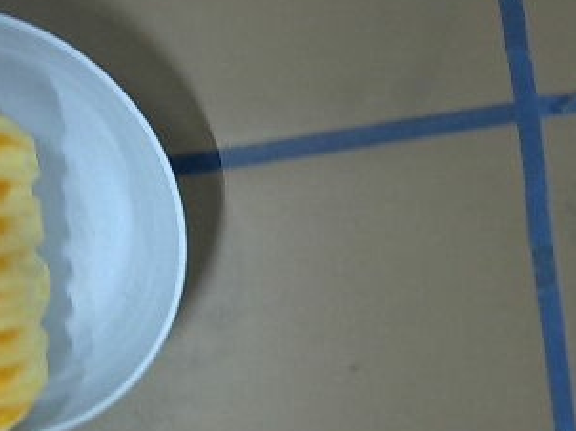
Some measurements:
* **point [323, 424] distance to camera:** 43.0cm.
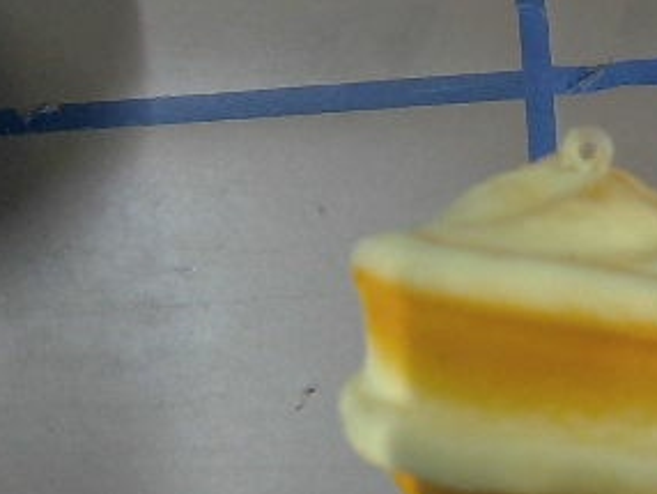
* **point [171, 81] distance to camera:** 39.3cm.
